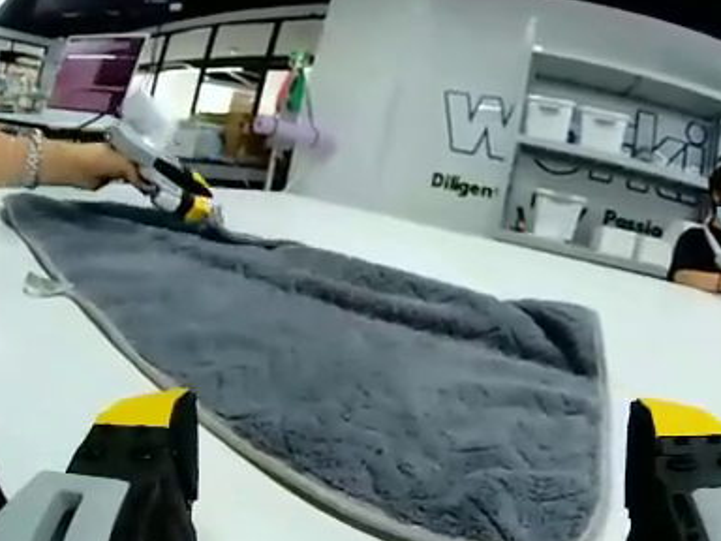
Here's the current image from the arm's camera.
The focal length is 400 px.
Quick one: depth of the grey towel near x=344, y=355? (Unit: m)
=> Depth: 0.252 metres.
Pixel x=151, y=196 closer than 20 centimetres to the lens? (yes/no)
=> no
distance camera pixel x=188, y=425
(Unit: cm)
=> The camera is 9.8 centimetres from pixel x=188, y=425.
